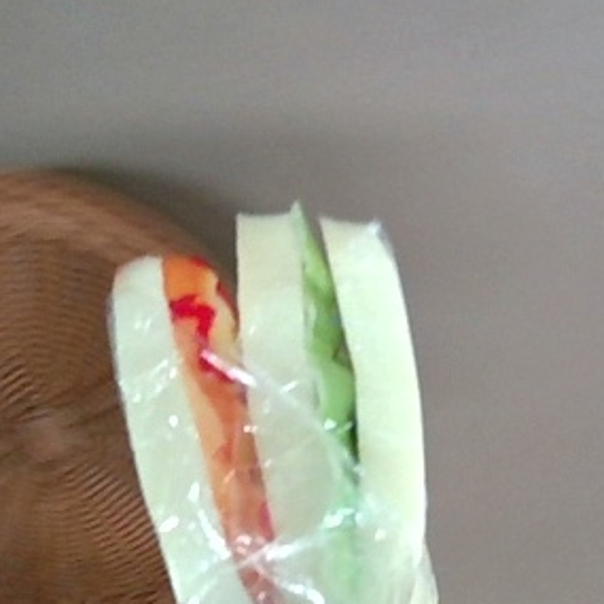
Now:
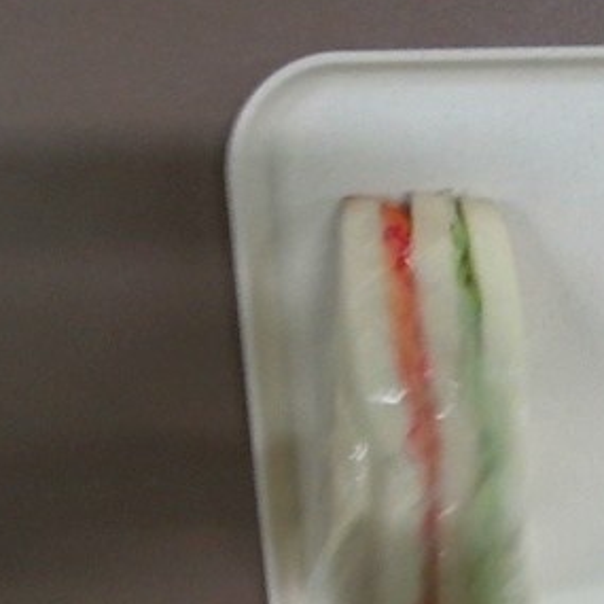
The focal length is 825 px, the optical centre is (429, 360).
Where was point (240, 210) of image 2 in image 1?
out of view
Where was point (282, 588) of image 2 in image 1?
out of view
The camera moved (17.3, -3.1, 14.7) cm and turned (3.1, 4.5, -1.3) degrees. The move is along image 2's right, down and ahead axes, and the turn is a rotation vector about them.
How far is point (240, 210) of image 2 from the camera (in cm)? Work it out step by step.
Same point in image 1: out of view, so can't triangulate
Depth by eye ~ 26.4 cm
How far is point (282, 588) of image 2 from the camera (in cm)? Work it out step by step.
Same point in image 1: out of view, so can't triangulate
Depth by eye ~ 29.8 cm
